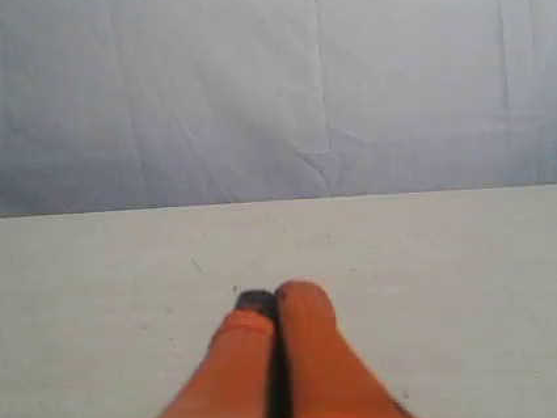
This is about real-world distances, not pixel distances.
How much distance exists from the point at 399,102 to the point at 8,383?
17.97 inches

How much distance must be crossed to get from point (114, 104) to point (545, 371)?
0.51 meters

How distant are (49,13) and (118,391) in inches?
16.60

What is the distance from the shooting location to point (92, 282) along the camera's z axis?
1.897 feet

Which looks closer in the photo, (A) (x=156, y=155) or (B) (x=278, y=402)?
(B) (x=278, y=402)

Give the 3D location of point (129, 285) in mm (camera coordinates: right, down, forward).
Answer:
(-130, 66, 568)

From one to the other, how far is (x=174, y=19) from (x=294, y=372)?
2.040 feet

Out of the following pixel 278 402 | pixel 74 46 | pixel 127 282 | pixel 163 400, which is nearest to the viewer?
pixel 278 402

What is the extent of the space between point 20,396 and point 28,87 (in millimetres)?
390

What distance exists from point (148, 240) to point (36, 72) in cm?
24.1

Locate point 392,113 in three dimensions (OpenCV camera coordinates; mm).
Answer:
(124, -104, 696)

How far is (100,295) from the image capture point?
1.828ft

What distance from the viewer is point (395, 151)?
0.72m

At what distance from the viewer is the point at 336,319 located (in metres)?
0.49

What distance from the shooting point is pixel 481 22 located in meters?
0.64

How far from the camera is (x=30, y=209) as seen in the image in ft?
2.64

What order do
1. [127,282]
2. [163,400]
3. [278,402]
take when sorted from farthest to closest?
[127,282]
[163,400]
[278,402]

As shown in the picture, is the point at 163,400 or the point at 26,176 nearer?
the point at 163,400

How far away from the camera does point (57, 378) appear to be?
0.47 metres

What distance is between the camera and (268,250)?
0.60m

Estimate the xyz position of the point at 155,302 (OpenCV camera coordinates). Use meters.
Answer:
(-0.102, 0.076, 0.539)

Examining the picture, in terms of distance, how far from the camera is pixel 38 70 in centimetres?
70.7
